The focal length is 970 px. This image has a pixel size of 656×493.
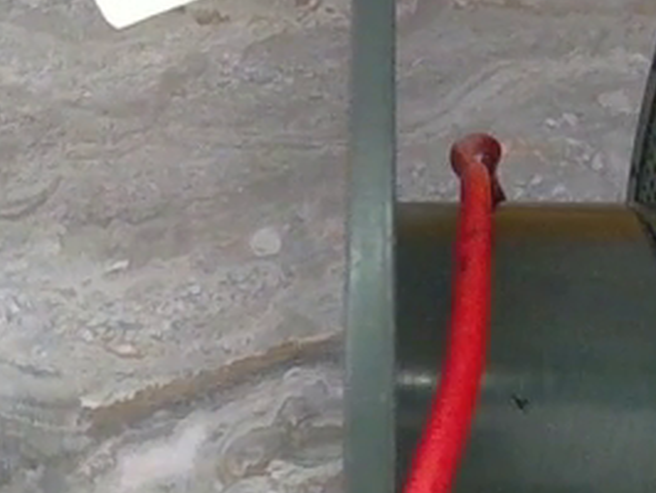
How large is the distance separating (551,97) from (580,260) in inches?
7.73

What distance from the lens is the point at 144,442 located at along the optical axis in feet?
1.099

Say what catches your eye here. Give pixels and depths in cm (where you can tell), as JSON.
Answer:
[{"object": "dark grey spool", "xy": [630, 410], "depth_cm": 12.6}, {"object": "red cable", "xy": [445, 385]}]

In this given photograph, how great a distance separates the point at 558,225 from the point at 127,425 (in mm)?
228

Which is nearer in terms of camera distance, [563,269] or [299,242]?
[563,269]

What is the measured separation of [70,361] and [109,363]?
0.015m

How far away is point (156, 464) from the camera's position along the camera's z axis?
0.334 m

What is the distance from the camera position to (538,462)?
12.4 centimetres

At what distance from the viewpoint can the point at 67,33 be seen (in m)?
0.353

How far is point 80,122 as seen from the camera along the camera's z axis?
1.146ft

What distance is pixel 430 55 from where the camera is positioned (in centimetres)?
33.2

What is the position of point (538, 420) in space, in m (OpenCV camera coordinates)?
(0.027, 0.023, 0.125)

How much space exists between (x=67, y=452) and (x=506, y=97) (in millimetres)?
195

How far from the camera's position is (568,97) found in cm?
32.3

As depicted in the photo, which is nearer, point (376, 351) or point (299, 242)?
point (376, 351)

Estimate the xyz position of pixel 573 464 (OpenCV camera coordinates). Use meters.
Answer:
(0.032, 0.028, 0.124)

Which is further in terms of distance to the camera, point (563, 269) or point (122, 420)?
point (122, 420)

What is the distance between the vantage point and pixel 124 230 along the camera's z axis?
34.3cm
